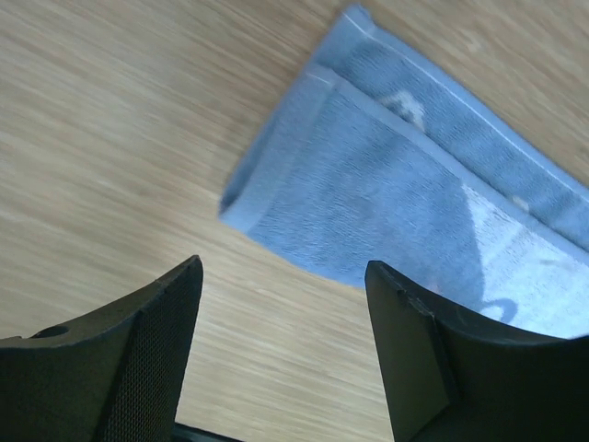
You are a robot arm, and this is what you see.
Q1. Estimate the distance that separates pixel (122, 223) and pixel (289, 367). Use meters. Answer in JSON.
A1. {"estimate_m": 0.176}

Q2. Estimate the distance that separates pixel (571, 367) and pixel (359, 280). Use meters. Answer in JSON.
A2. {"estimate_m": 0.186}

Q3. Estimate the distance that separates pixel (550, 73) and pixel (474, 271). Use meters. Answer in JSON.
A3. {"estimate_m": 0.127}

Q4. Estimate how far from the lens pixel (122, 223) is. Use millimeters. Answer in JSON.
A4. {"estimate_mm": 227}

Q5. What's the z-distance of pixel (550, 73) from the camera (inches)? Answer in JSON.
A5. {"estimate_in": 7.3}

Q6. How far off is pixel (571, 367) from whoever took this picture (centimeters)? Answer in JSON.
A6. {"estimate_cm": 4.7}

